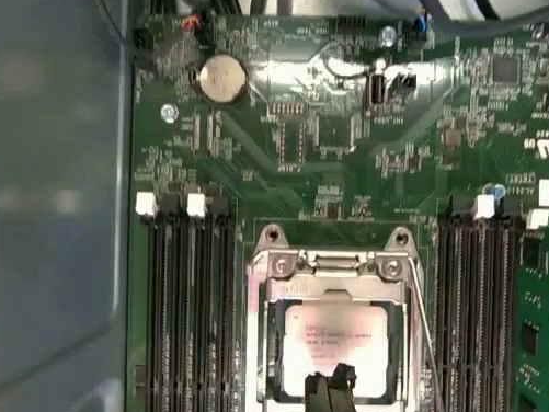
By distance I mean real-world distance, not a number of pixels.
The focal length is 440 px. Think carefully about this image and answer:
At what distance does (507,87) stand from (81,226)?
0.596 ft

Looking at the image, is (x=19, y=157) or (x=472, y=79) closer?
(x=19, y=157)

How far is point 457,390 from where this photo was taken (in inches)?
7.11

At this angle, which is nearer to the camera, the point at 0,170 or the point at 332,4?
the point at 0,170

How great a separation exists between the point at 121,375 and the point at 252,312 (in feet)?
0.209

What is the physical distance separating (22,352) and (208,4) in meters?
0.165

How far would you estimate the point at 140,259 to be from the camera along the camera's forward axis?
0.190 metres

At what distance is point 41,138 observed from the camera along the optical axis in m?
0.133

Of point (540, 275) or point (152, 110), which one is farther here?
point (152, 110)

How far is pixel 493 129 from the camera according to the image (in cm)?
18.3

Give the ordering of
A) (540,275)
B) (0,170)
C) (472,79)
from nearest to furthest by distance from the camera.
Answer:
(0,170) < (540,275) < (472,79)

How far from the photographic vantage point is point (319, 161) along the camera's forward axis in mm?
188

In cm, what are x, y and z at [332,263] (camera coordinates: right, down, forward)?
(2.4, 2.4, 18.0)

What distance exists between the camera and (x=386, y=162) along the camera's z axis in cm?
18.6

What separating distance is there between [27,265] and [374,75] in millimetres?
139

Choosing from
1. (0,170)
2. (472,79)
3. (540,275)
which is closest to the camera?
(0,170)

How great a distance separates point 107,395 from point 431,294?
14.3 cm

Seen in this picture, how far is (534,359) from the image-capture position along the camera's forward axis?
162 millimetres

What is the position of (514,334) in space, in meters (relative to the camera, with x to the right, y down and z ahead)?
(0.101, 0.055, 0.176)

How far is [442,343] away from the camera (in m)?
0.181

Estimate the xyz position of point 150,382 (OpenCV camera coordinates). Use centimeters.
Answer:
(-5.4, 7.7, 19.0)

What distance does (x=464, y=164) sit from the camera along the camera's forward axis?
18.4cm
